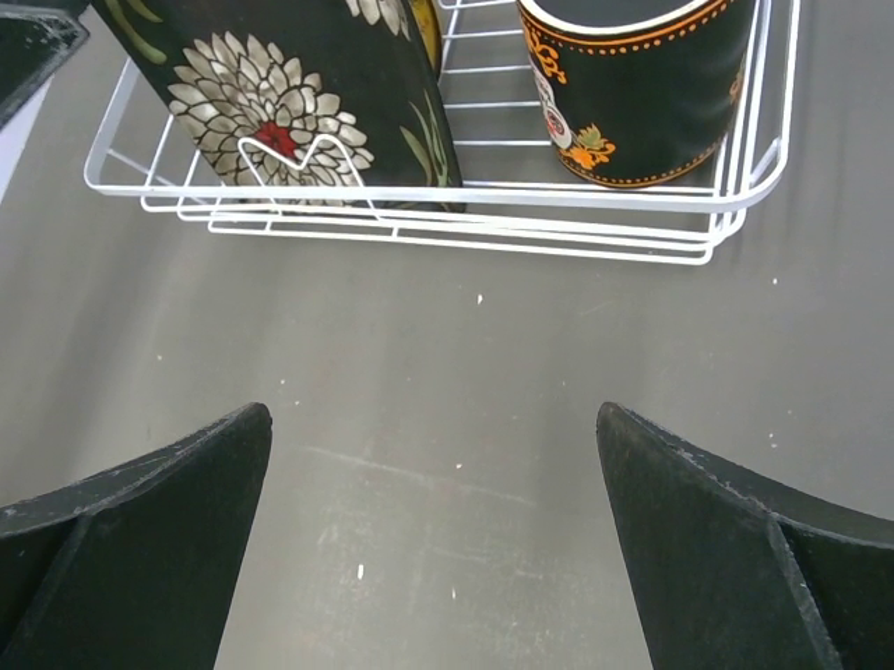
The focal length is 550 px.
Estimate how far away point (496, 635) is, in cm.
29.7
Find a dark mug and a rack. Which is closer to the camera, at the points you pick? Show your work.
Dark mug: pixel (637, 77), depth ≈ 23.7 cm
Rack: pixel (678, 222), depth ≈ 32.3 cm
Depths: 23.7 < 32.3
Answer: dark mug
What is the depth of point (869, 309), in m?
0.275
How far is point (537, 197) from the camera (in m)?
0.298
